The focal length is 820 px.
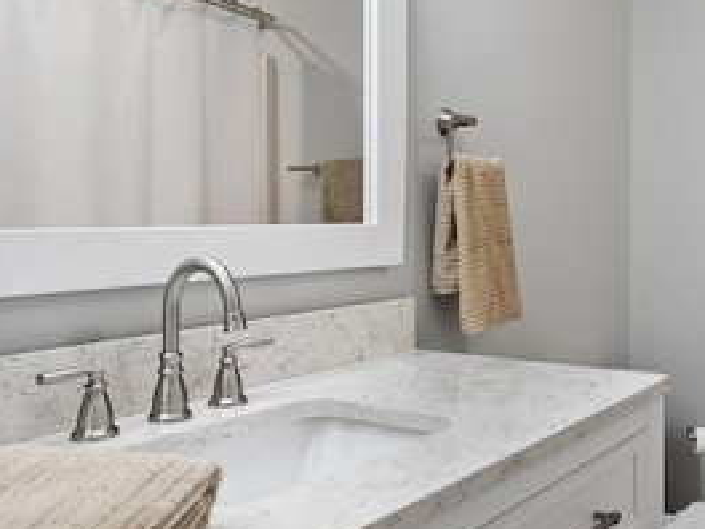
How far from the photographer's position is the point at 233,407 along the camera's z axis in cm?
120

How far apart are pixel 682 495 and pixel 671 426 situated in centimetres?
20

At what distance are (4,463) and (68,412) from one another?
15.2 inches

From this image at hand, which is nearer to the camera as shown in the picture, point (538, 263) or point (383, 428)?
point (383, 428)

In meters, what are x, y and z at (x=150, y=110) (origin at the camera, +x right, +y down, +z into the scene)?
(-0.27, -0.22, 1.23)

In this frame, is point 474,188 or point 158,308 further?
point 474,188

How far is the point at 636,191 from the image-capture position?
2.46 meters

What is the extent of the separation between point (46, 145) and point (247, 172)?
314 mm

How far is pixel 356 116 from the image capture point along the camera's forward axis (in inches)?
59.0

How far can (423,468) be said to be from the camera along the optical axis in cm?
89

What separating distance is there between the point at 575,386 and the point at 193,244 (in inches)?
23.7

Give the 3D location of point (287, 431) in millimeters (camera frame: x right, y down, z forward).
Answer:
(-80, 229, 1229)

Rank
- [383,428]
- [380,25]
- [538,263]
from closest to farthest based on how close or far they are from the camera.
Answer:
1. [383,428]
2. [380,25]
3. [538,263]

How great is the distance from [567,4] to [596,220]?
0.63 metres

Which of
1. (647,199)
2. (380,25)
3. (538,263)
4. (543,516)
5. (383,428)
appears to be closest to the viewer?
(543,516)

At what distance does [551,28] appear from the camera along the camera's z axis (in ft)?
6.63

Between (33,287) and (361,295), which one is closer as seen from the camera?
(33,287)

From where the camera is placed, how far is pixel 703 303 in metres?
2.33

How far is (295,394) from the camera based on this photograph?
1285mm

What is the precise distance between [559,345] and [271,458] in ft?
3.68

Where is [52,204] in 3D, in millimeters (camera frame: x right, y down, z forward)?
(-361, -82, 1122)

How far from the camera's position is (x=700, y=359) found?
7.69 ft

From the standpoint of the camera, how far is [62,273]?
3.67ft
